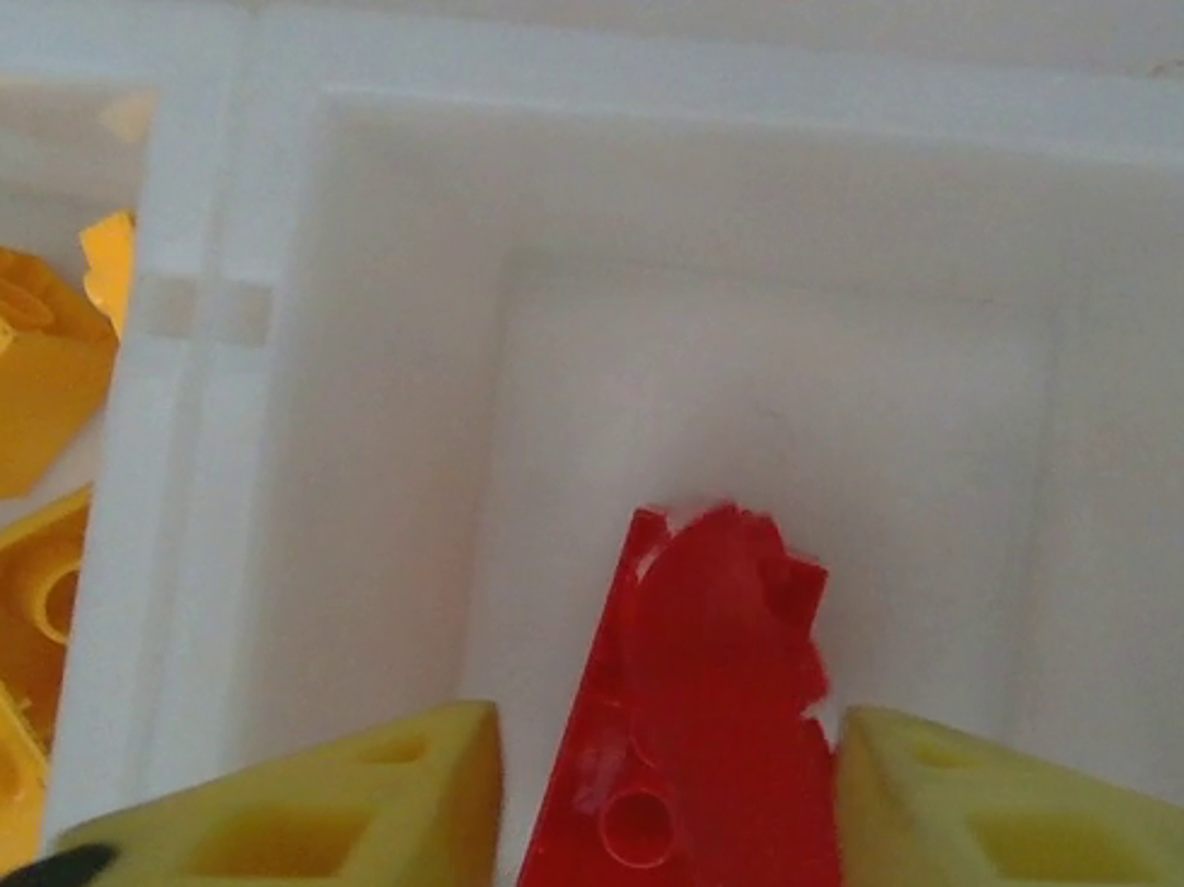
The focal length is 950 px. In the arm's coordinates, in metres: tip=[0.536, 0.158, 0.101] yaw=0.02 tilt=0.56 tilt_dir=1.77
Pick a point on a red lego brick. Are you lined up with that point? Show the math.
Red lego brick: pixel (721, 699)
Where the gripper would land: (694, 695)
Error right in the image ≈ 0.004 m
Error up in the image ≈ -0.001 m
Image right, in the arm's axes = (cos(yaw), sin(yaw)) = (cos(0.02), sin(0.02)) = (1.000, 0.020)
Image up, in the arm's axes = (-sin(yaw), cos(yaw)) = (-0.020, 1.000)
Move = error right × image right + error up × image up = 0.004 × (1.000, 0.020) + (-0.001) × (-0.020, 1.000) = (0.004, -0.001) m
Goal = tip + move = (0.536, 0.158) + (0.004, -0.001) = (0.540, 0.157) m
Distance to move = √(0.004² + (-0.001)²) = 0.004 m
Lined up (within 0.02 m)? 0.004 < 0.02, so yes
